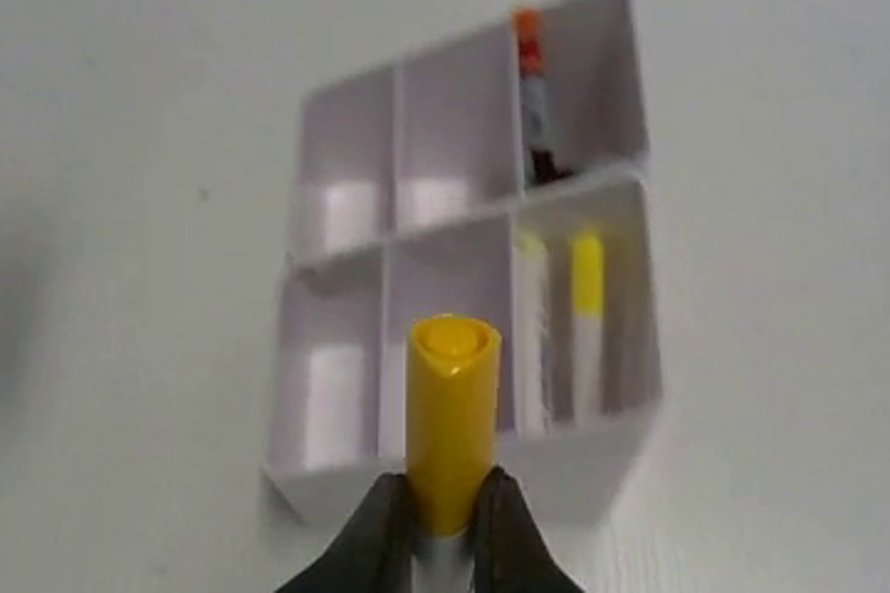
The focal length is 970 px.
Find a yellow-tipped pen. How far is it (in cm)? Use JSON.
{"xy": [453, 391], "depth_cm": 13.3}
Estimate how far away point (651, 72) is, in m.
0.546
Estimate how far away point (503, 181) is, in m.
0.448
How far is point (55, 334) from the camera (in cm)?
47.7
